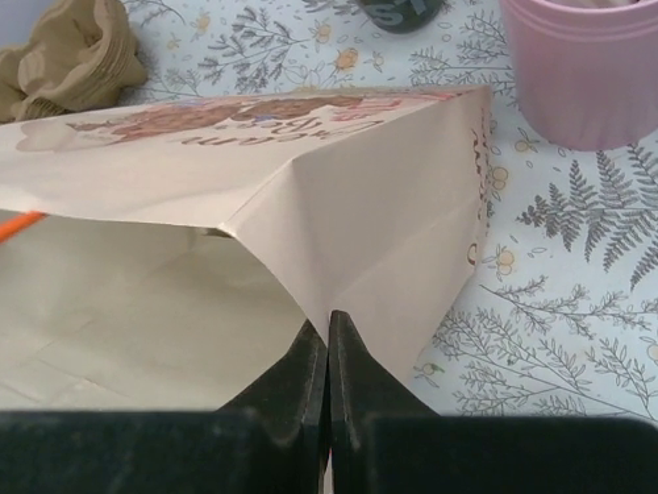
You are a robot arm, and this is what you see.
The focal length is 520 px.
Query: i need the depth for the spot at pixel (384, 129)
Tell me briefly.
Result: Approximately 7.6 inches.
Query: Kindly provide the distance between the spot at pixel (616, 233) and the spot at pixel (623, 308). Tell me briefly.
Result: approx 1.9 inches
Query: Which of the spot at pixel (633, 21) and the spot at pixel (616, 233) is at the front, depth-wise? Tell me briefly.
Result: the spot at pixel (633, 21)
Query: Between the spot at pixel (384, 129) and the spot at pixel (21, 469), how far is it? Tell me briefly.
Result: It's about 6.9 inches.
Query: I'd like the distance from the camera to the spot at pixel (21, 469). Tell me briefly.
Result: That's 1.3 inches.
Query: What's the camera depth reading for the spot at pixel (592, 75)? Tell me briefly.
Result: The spot at pixel (592, 75) sits about 9.9 inches away.
